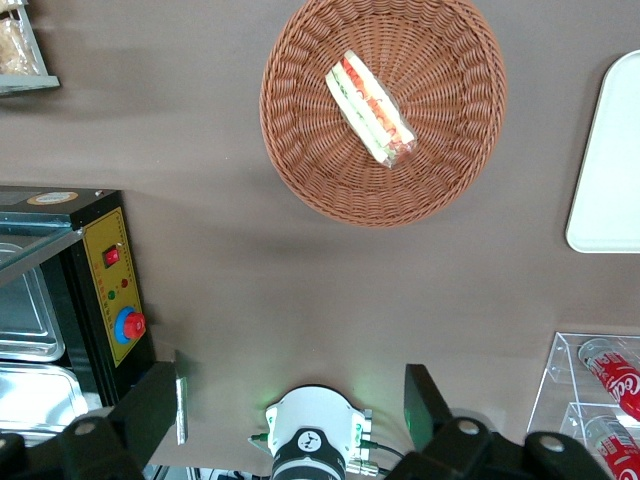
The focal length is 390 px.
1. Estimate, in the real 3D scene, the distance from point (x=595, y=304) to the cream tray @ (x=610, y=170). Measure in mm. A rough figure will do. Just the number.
216
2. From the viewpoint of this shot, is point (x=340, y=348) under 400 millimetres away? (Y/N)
N
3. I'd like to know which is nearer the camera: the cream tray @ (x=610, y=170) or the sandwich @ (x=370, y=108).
sandwich
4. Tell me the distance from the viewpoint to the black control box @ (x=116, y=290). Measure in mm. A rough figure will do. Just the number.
579
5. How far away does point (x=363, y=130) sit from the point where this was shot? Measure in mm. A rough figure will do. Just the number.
426
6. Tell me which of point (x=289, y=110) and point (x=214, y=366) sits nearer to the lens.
point (x=289, y=110)
